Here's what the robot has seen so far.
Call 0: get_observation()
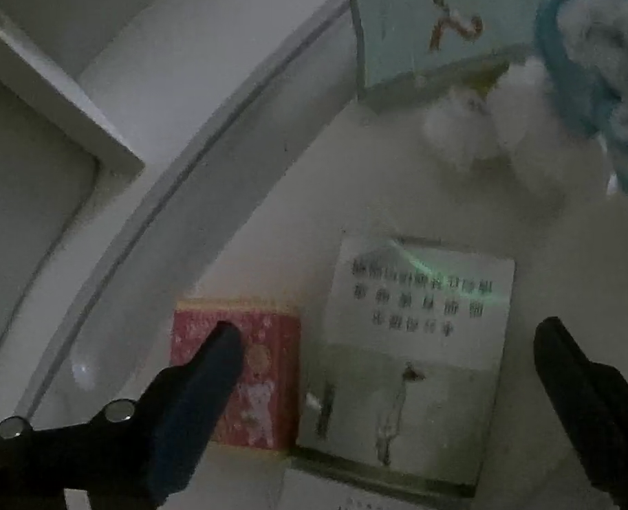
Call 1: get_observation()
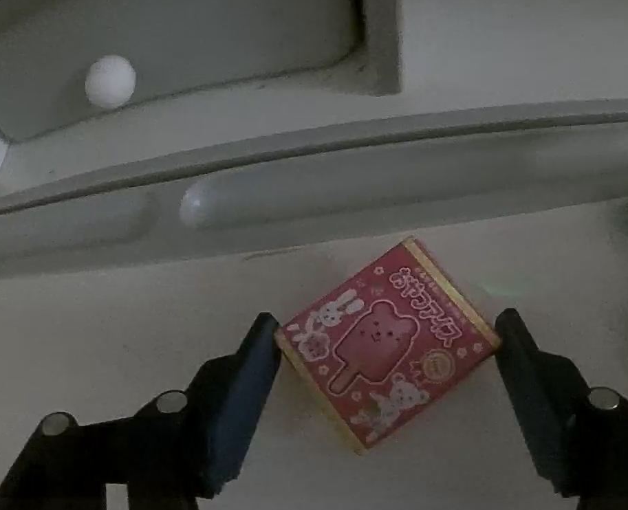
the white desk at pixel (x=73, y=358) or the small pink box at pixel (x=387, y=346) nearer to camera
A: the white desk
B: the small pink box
B
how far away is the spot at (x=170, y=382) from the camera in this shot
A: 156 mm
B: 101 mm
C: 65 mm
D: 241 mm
A
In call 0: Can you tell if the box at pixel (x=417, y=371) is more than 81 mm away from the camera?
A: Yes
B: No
A
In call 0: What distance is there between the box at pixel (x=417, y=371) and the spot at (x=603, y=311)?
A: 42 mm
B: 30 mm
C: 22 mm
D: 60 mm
D
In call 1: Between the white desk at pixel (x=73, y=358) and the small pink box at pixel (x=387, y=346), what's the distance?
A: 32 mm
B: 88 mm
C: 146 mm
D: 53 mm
C
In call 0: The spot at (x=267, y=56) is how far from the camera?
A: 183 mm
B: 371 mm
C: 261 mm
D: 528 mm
A
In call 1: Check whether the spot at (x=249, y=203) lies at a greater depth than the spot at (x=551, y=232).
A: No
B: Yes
B
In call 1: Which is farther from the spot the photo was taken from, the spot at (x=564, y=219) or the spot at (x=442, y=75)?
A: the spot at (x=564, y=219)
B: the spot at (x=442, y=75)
B
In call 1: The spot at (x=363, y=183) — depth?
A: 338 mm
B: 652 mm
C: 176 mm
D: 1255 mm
C
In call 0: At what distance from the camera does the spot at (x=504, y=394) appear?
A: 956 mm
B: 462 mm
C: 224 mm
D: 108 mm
D
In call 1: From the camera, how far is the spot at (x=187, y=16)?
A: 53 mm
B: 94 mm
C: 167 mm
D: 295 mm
C
